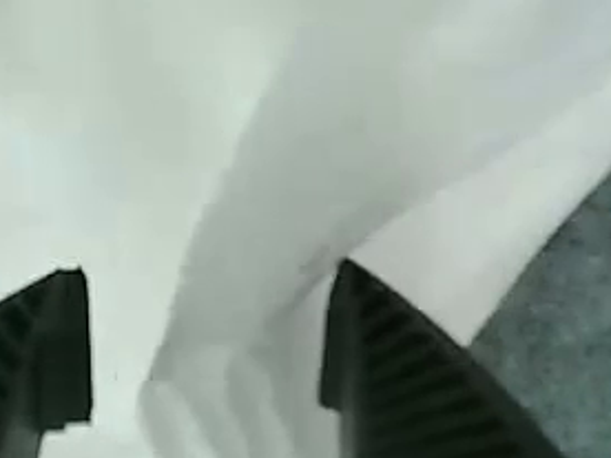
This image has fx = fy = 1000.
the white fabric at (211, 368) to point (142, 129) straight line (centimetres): 4.6
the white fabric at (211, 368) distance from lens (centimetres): 18.4
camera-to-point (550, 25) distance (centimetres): 17.0
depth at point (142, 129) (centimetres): 16.9
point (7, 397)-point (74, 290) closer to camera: point (7, 397)
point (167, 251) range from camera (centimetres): 17.7
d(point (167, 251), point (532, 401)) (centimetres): 7.2
